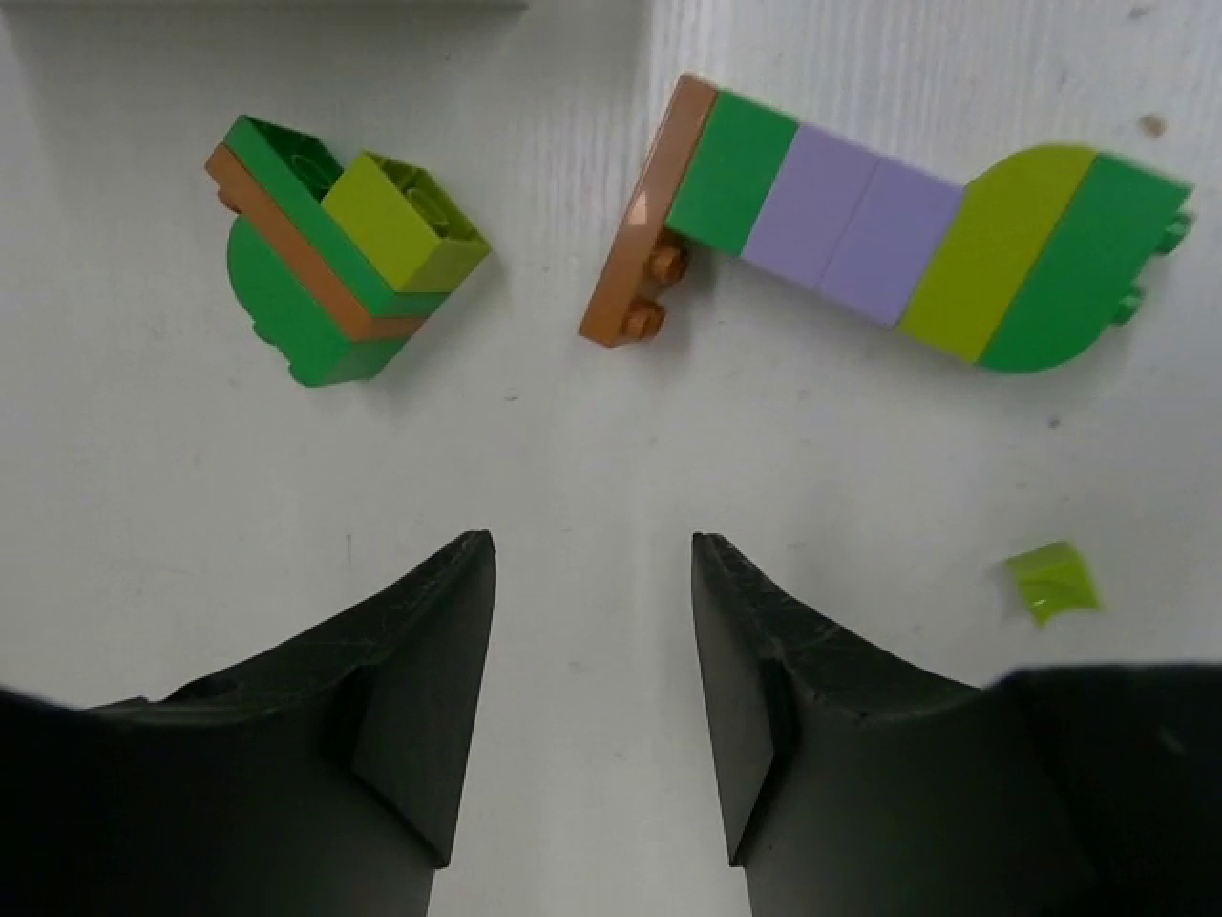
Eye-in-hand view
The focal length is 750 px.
How long is the green plastic brick @ 745,142?
[A] 5.0 centimetres [B] 7.9 centimetres [C] 1.9 centimetres [D] 3.1 centimetres
D
To pick up the green plastic brick @ 745,142, how wide is it across?
[A] 3.9 centimetres [B] 1.9 centimetres
B
